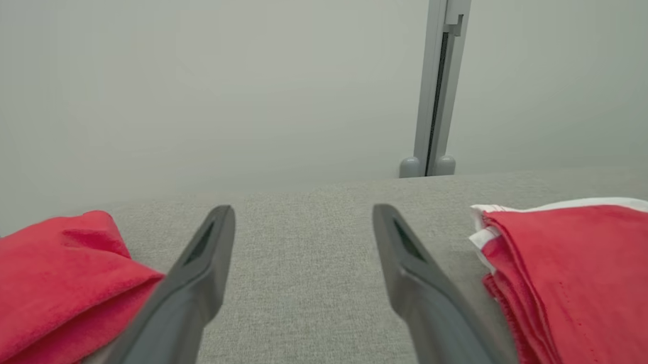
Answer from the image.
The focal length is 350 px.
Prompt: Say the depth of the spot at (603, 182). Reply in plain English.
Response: The spot at (603, 182) sits about 37.4 centimeters away.

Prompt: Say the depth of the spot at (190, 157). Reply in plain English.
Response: The spot at (190, 157) sits about 69.4 centimeters away.

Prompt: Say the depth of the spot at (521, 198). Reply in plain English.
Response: The spot at (521, 198) sits about 34.5 centimeters away.

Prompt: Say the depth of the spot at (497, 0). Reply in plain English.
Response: The spot at (497, 0) sits about 58.9 centimeters away.

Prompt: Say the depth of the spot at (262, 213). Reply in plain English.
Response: The spot at (262, 213) sits about 34.4 centimeters away.

